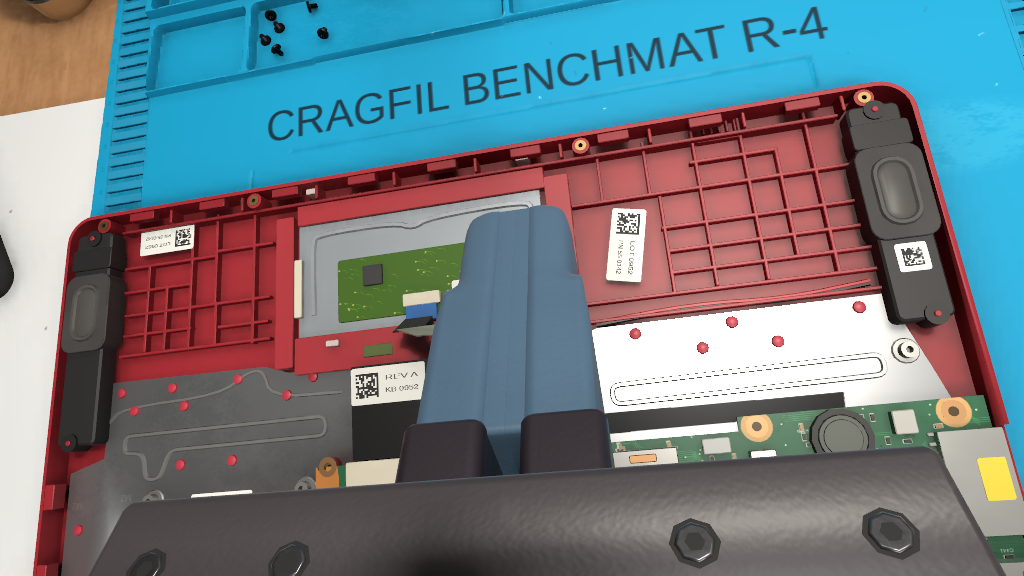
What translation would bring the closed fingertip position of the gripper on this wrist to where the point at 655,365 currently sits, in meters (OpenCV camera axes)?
(0.038, 0.026, 0.046)

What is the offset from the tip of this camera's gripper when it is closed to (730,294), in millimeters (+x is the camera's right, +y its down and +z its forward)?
(62, 4, 48)

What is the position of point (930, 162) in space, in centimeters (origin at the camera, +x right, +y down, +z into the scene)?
(11.9, -3.6, 16.9)

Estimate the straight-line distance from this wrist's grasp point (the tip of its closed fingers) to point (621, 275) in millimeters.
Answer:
60

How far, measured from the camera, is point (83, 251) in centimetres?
21.8

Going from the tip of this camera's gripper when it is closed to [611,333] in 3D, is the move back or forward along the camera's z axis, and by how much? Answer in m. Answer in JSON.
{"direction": "forward", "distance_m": 0.051}

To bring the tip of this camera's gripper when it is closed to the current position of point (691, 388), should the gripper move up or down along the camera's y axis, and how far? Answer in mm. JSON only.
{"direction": "down", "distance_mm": 32}

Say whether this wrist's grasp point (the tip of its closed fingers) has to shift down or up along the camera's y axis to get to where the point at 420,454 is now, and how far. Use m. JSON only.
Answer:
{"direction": "down", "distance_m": 0.024}

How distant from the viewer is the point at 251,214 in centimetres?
21.4

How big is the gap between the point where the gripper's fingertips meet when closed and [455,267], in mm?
68

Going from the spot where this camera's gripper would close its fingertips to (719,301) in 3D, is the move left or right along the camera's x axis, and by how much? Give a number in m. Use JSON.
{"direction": "right", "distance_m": 0.057}

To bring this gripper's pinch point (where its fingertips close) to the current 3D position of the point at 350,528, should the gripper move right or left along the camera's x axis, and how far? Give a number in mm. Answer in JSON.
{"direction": "left", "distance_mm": 22}

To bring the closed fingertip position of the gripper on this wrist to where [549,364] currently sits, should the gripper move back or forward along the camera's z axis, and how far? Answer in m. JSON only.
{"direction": "back", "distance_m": 0.045}

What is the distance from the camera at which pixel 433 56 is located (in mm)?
222

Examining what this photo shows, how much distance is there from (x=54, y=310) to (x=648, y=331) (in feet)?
0.744

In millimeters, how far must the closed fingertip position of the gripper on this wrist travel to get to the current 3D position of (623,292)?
62

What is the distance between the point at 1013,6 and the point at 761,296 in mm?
123

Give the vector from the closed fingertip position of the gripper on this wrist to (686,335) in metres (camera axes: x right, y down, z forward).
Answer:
(0.048, 0.017, 0.046)

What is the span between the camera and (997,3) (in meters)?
0.187

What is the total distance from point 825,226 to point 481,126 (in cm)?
11.7
